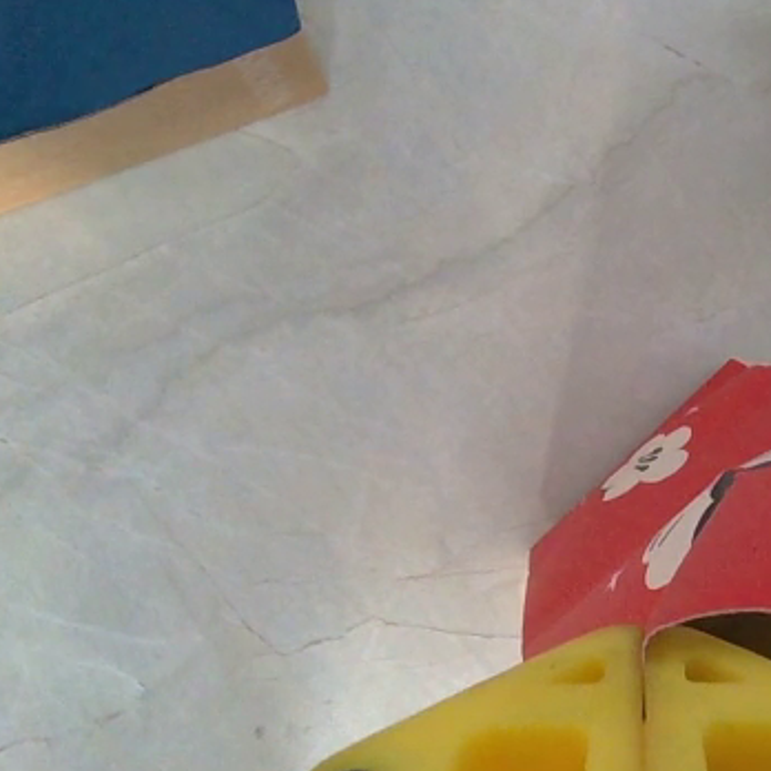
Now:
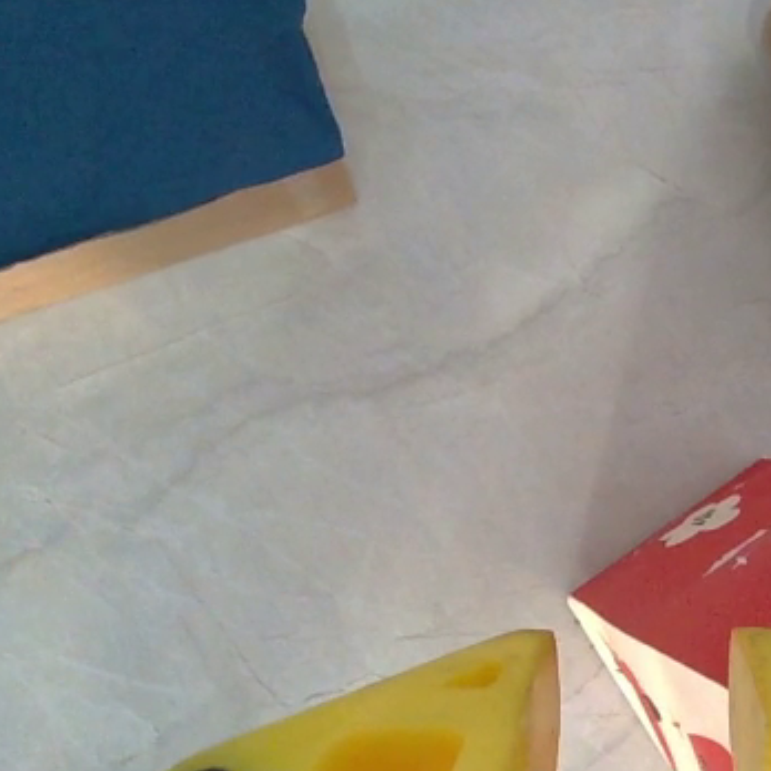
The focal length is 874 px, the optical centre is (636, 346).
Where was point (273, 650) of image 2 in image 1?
[264, 595]
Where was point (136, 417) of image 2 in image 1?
[94, 345]
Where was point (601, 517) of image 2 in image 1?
[620, 439]
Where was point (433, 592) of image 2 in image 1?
[436, 528]
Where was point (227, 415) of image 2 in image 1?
[196, 339]
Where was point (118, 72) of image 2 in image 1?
out of view
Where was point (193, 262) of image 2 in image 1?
[147, 167]
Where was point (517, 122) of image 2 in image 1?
out of view
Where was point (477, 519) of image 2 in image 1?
[482, 446]
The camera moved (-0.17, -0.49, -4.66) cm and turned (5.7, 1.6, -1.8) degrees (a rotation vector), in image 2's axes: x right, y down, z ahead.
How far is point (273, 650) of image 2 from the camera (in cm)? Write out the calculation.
Same point in image 1: (264, 595)
Lens distortion: small
Corrected for the turn = (264, 595) rotated by (-5.7, -1.6, 1.8) degrees = (212, 683)
Disparity in x = 212 - 273 = -61 px
Pixels from centre = 212 - 636 = -424 px
Depth = (focal length * move right - pixels from centre * move ahead) / disparity = (874 * (-0.17) - (-424) * (-4.66)) / (-61) = (-148.58 - 1975.84) / (-61) = -2124.42 / (-61) = 34.8 cm
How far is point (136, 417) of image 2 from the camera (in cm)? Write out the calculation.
Same point in image 1: (94, 345)
Lens distortion: small
Corrected for the turn = (94, 345) rotated by (-5.7, -1.6, 1.8) degrees = (56, 415)
Disparity in x = 56 - 136 = -80 px
Pixels from centre = 56 - 636 = -580 px
Depth = (focal length * move right - pixels from centre * move ahead) / disparity = (874 * (-0.17) - (-580) * (-4.66)) / (-80) = (-148.58 - 2702.8) / (-80) = -2851.38 / (-80) = 35.6 cm
